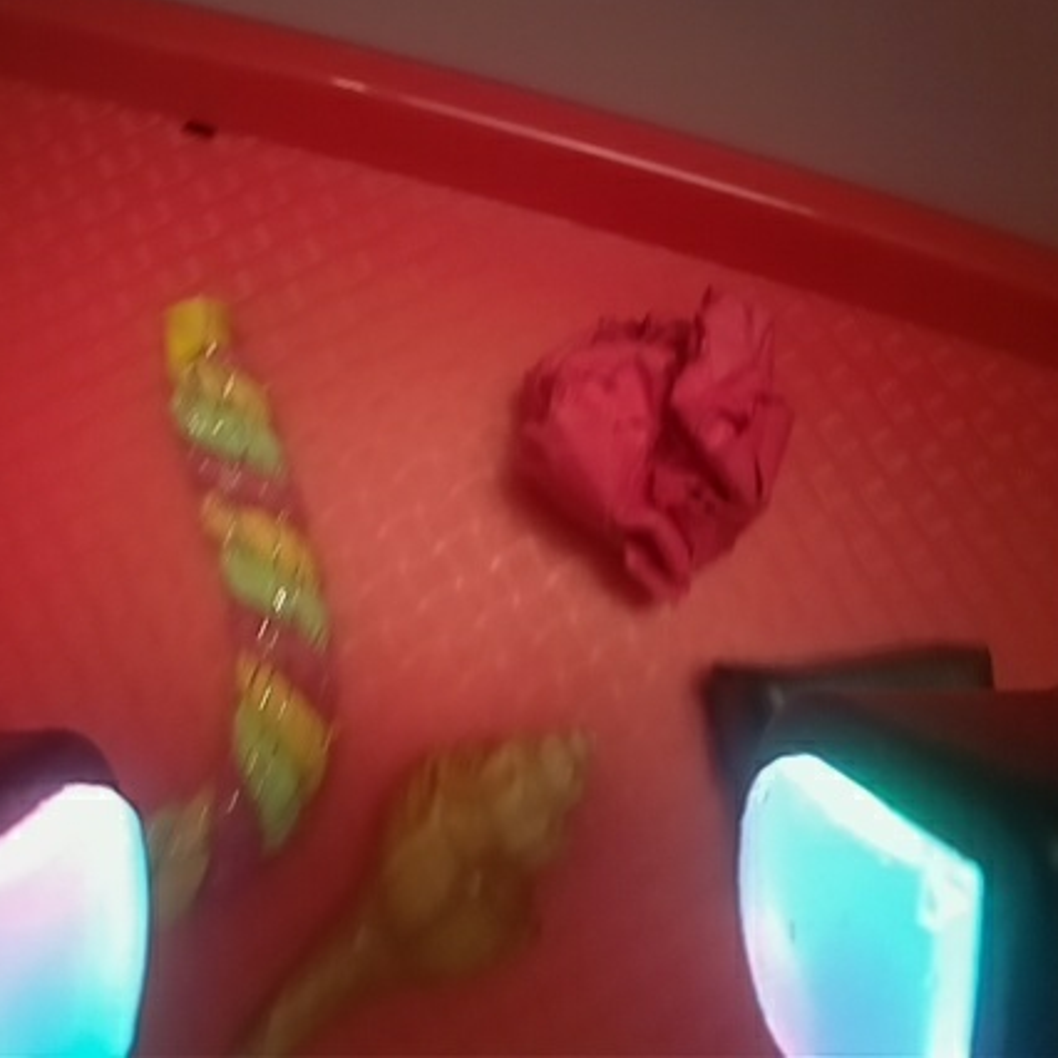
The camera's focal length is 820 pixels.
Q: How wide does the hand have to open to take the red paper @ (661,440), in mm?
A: Maybe 51 millimetres.
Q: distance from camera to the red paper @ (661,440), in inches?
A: Estimated at 5.7 inches.
